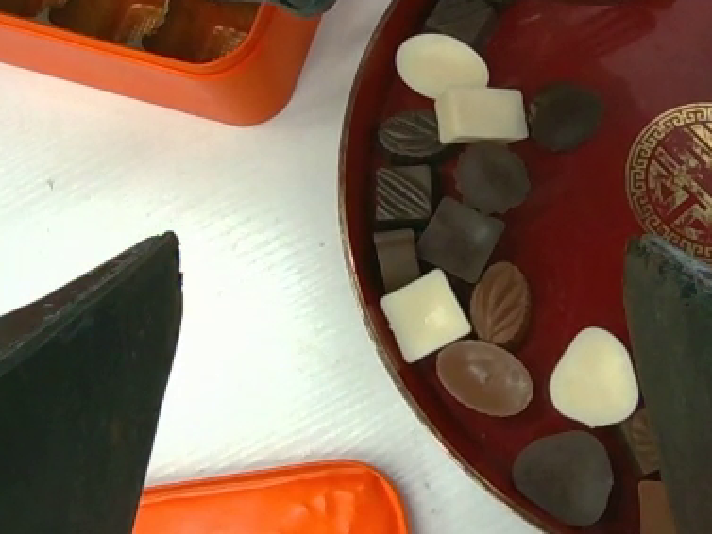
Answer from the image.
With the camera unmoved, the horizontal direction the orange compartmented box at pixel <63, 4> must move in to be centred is right.
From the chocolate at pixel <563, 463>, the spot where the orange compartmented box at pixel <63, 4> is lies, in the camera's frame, 20.1 centimeters left, 17.3 centimeters up and 5.7 centimeters forward.
